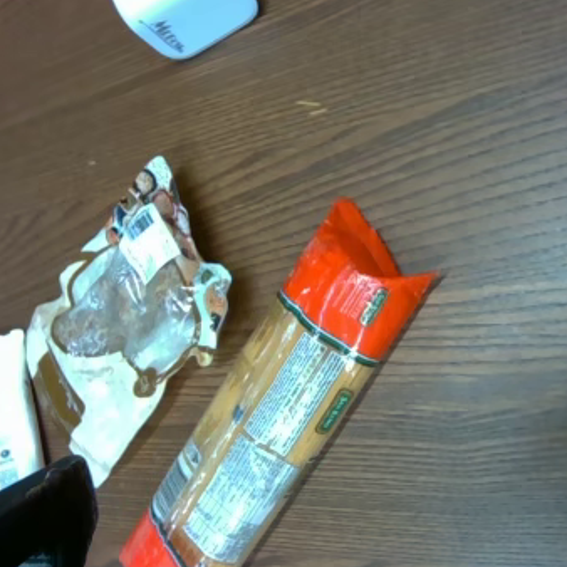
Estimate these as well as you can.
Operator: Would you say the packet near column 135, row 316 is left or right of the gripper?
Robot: left
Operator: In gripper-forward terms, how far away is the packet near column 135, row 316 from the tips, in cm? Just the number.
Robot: 28.1
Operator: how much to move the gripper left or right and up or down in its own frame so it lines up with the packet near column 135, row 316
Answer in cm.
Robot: 16.4 left and 11.3 down
